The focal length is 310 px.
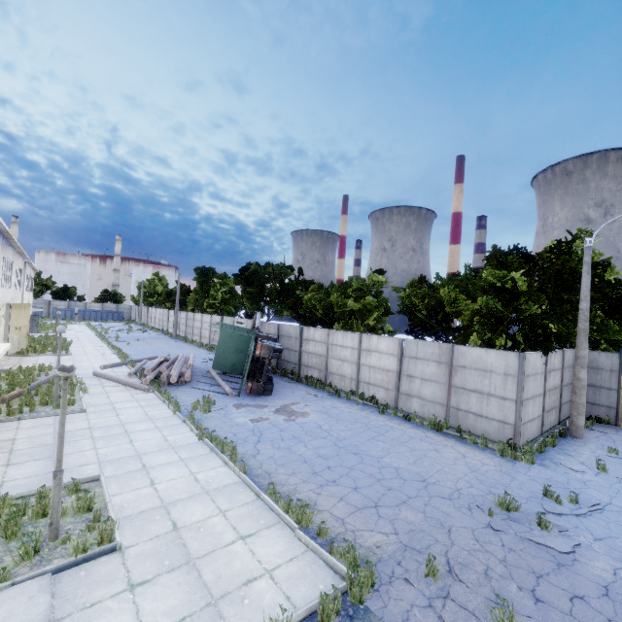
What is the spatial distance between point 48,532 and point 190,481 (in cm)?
295

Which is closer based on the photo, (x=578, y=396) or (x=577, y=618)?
(x=577, y=618)

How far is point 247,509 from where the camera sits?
7332mm

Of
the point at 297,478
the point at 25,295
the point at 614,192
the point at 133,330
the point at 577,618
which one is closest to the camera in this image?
the point at 577,618

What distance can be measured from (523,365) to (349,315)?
11235 millimetres

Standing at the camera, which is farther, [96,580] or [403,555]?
[403,555]

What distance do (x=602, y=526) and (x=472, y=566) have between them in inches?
168

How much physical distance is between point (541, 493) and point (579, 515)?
1.01 m

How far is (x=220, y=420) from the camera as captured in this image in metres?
13.0

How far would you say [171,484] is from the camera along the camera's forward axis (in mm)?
8141

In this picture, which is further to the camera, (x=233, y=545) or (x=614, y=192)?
(x=614, y=192)

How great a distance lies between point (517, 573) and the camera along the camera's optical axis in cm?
598

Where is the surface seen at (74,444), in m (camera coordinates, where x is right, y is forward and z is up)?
(-7.59, 9.97, -4.28)

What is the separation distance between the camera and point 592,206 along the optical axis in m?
68.4

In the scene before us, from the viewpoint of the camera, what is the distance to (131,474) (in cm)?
847

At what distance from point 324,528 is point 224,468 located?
378 centimetres

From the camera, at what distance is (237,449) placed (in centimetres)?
1043

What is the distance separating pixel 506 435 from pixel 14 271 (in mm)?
33275

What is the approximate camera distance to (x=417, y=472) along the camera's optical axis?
9.69m

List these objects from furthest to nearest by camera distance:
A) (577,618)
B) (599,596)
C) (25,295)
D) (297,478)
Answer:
(25,295) > (297,478) > (599,596) > (577,618)

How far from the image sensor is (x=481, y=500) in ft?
27.2

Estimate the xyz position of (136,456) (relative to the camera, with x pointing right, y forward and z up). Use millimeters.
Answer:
(-5329, 9500, -4438)

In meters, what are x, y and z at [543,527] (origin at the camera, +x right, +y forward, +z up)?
(5.49, 7.34, -5.10)
